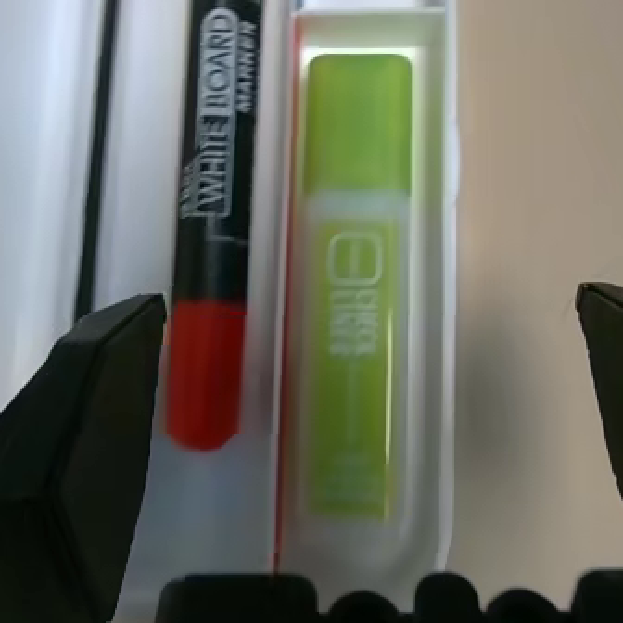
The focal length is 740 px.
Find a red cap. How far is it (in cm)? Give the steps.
Location: (204, 349)
Endpoints: (199, 449), (208, 301)
Span in the image = √((208 - 199)² + (449 - 301)²) = 148 px
Physical span ≈ 3.2 cm
Distance = focal length × physical span / span in the image = 740 × 3.2 / 148 = 16.0 cm
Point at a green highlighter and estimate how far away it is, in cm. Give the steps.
Location: (358, 156)
Endpoints: (352, 519), (357, 54)
Span in the image = √((357 - 352)² + (519 - 54)²) = 465 px
Physical span ≈ 10.8 cm
Distance = focal length × physical span / span in the image = 740 × 10.8 / 465 = 17.2 cm
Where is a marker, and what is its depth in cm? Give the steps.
Location: (210, 290)
Endpoints: (180, 185), (250, 190)
Span in the image = √((250 - 180)² + (190 - 185)²) = 70 px
Physical span ≈ 1.6 cm
Distance = focal length × physical span / span in the image = 740 × 1.6 / 70 = 16.9 cm
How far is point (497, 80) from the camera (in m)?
0.183
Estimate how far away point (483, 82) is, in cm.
18.3
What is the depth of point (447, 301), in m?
0.171
